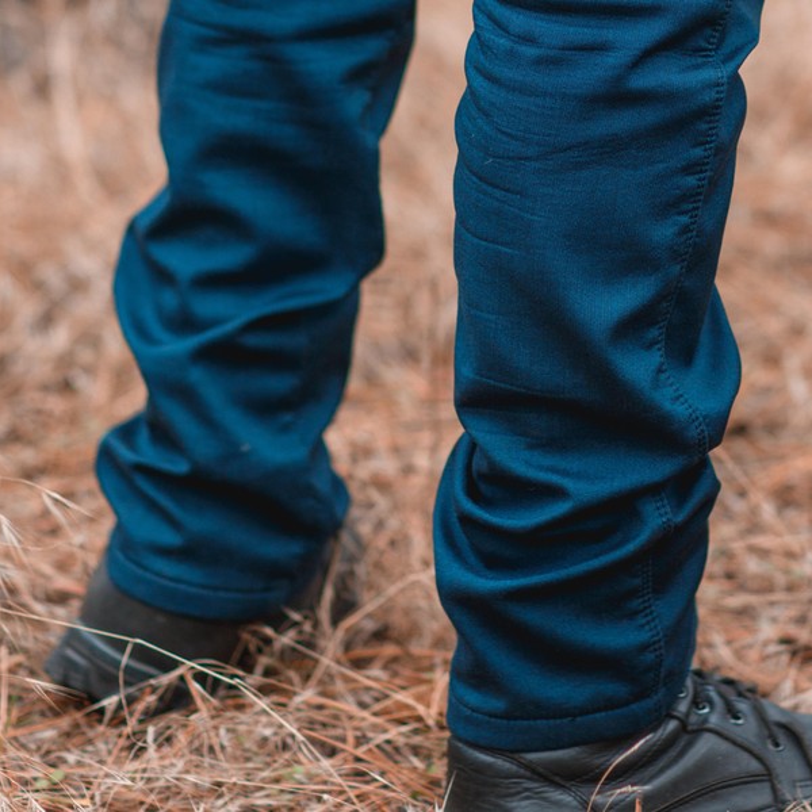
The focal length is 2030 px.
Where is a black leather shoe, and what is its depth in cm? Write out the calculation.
Pixel: (173, 642)
Edges: (48, 674), (352, 586)
Size in pixels = √((352 − 48)² + (674 − 586)²) = 316 px
Real size ≈ 19.3 cm
Depth = focal length × real size ÷ size in pixels = 2030 × 19.3 ÷ 316 = 124.0 cm
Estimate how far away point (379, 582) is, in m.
1.409
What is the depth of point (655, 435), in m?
1.024
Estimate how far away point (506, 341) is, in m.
1.009
